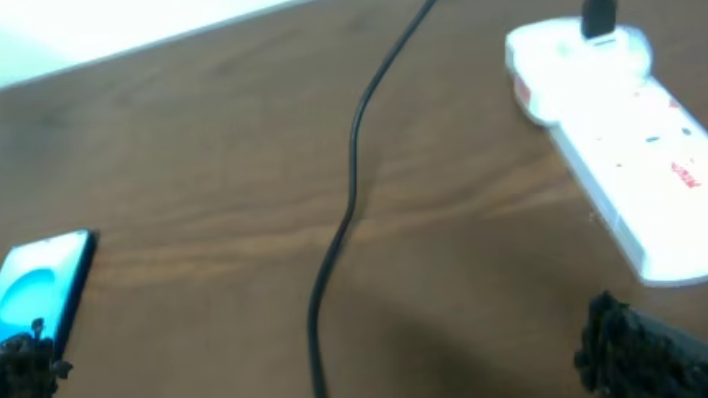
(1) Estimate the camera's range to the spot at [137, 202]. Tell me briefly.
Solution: The depth is 40.1 cm.
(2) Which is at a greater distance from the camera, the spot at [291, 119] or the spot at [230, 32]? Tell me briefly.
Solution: I'd go with the spot at [230, 32].
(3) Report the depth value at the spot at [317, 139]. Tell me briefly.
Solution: Around 40.7 cm.
